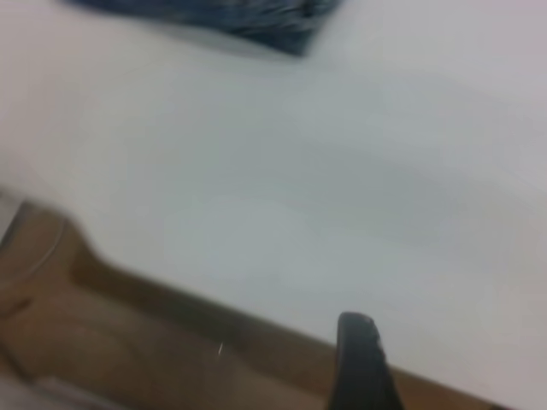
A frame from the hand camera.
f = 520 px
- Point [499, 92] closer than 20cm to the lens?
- no
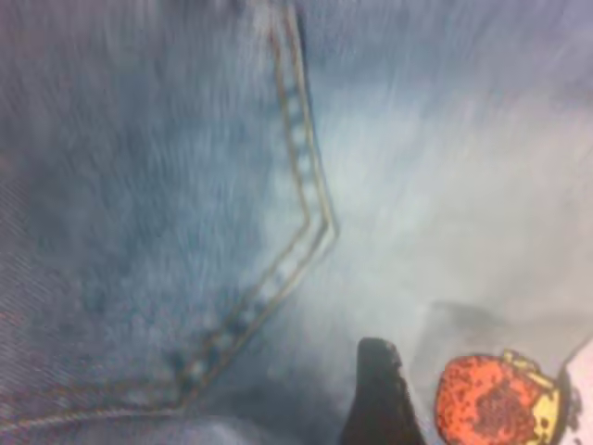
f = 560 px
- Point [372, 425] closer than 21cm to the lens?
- yes
